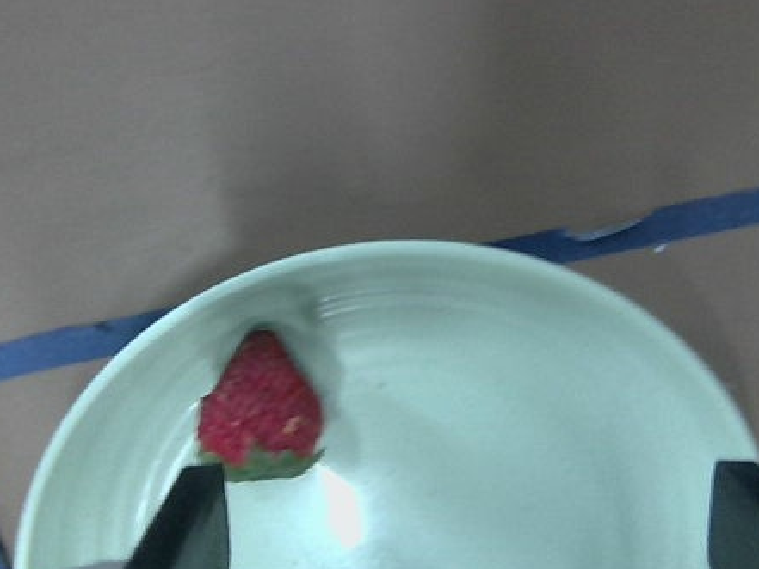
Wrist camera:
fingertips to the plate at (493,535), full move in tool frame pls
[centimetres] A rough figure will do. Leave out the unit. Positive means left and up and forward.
(-1, -4, +6)
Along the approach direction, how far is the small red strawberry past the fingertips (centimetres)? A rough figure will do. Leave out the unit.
3
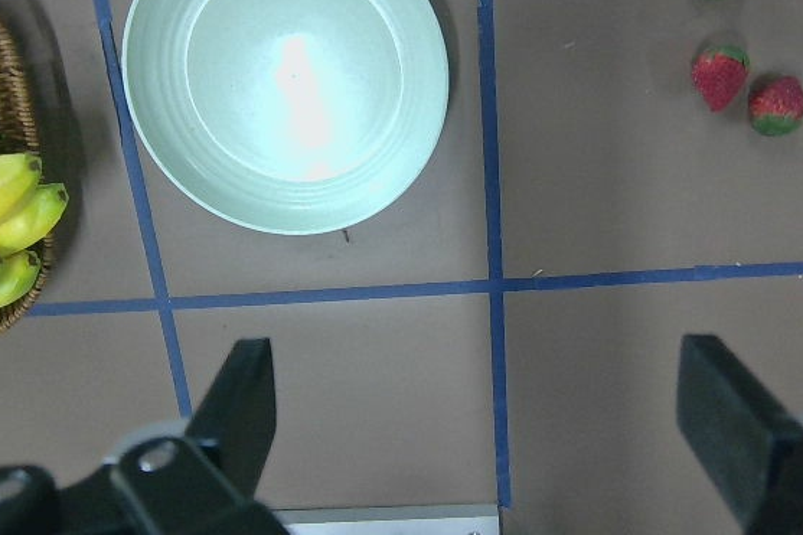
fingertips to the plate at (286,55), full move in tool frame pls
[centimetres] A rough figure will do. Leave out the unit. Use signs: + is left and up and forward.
(+11, +6, +28)
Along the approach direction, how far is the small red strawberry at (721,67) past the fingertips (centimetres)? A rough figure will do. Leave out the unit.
26
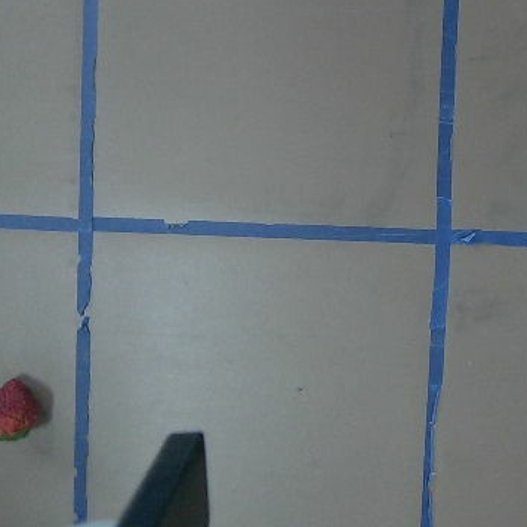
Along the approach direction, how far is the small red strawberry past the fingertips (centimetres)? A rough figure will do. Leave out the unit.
29
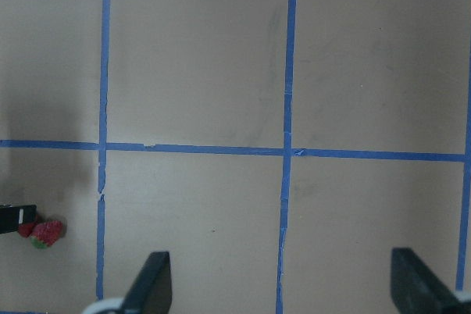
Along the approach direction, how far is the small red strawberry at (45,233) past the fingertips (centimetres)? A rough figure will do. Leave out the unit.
29
